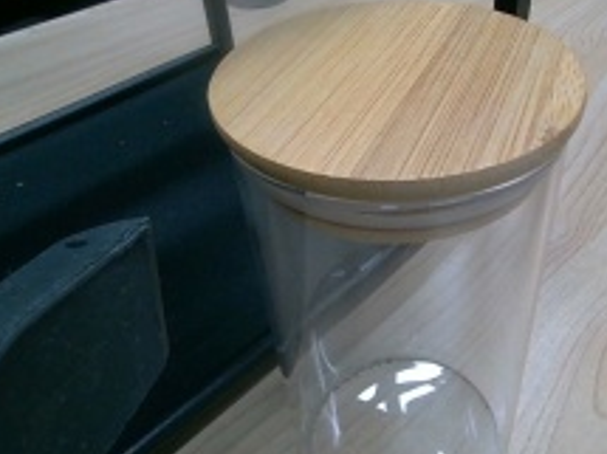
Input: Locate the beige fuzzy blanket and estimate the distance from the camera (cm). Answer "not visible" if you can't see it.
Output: not visible
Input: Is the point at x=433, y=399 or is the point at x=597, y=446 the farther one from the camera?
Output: The point at x=597, y=446
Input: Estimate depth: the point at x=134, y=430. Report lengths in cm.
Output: 19.2 cm
